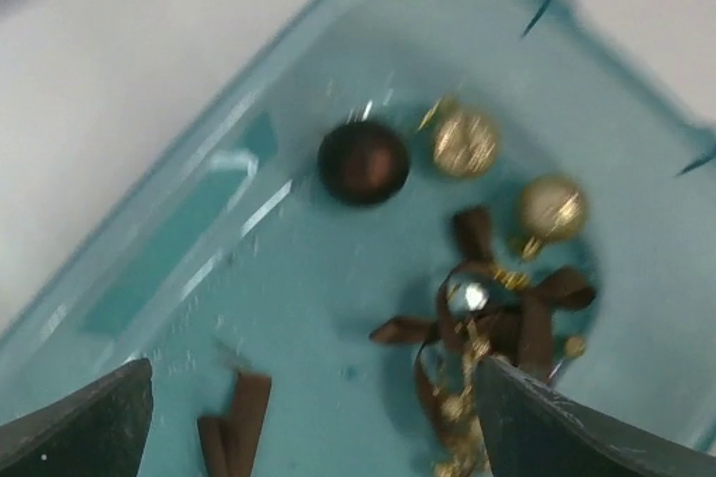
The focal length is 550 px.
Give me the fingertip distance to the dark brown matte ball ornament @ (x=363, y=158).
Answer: 15.2 cm.
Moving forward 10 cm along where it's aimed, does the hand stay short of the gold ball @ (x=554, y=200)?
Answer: Yes.
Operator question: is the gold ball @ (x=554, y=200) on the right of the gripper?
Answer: Yes.
